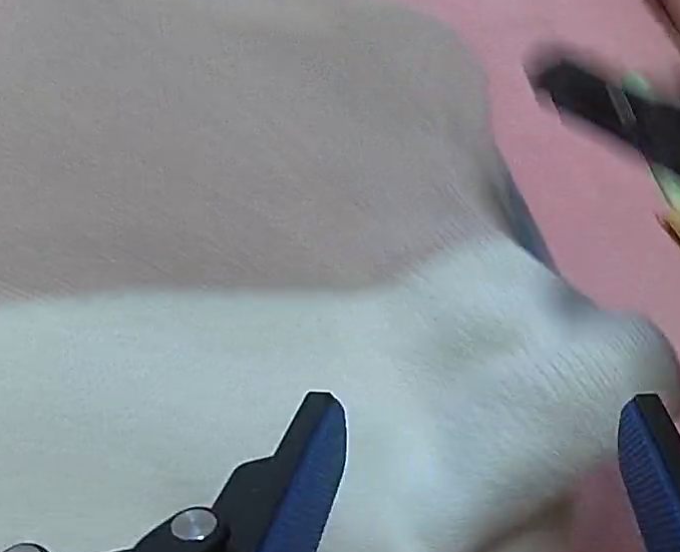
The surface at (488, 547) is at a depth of 19.8 cm.
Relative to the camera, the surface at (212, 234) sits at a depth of 20.9 cm.
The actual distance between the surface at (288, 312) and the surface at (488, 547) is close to 10.8 cm.
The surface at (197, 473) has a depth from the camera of 17.1 cm.
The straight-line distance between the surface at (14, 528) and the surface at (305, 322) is 11.9 cm.
